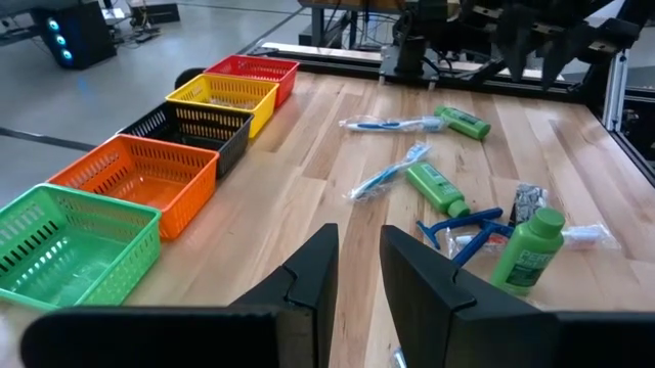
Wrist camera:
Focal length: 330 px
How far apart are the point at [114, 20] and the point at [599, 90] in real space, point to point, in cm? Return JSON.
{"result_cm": 450.7}

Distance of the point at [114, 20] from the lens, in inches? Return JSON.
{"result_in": 143.7}

